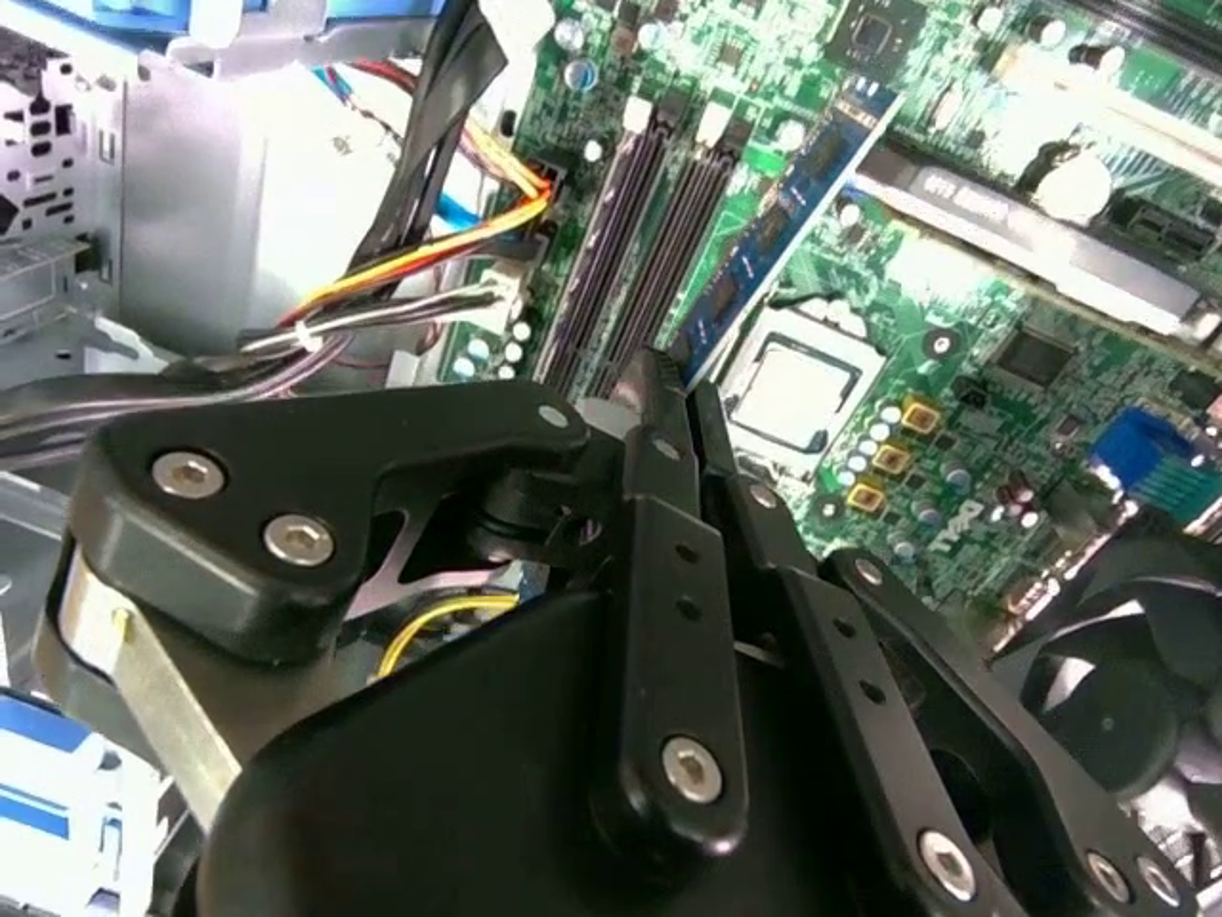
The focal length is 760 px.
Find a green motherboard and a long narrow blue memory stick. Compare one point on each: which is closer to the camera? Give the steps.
Green motherboard: pixel (1007, 377), depth ~ 25.4 cm
Long narrow blue memory stick: pixel (863, 109), depth ~ 14.4 cm
Comparison: 14.4 < 25.4
Closer: long narrow blue memory stick
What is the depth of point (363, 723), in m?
0.064
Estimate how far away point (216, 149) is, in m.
0.275
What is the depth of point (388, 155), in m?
0.207
